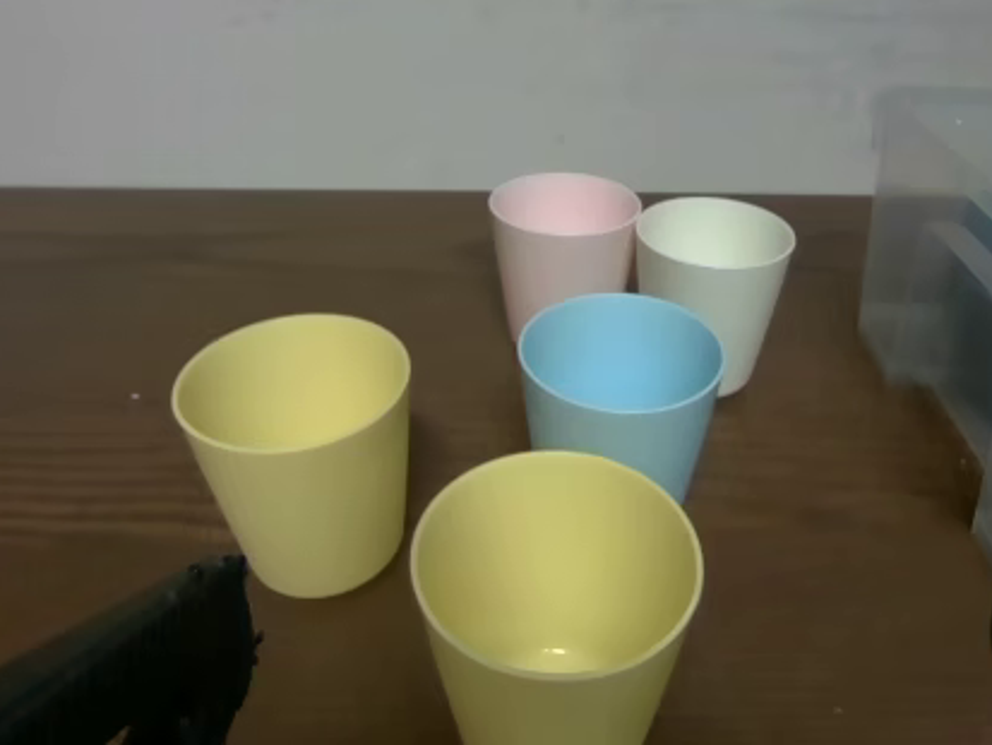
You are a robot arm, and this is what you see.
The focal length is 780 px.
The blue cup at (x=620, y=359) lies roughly 22.8 centimetres from the fingertips.
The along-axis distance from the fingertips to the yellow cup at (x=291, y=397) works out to 17.8 centimetres.
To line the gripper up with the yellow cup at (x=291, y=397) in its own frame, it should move 11.9 centimetres to the left and 8.5 centimetres down.
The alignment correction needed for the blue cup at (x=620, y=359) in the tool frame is 0.5 centimetres to the right and 8.6 centimetres down.
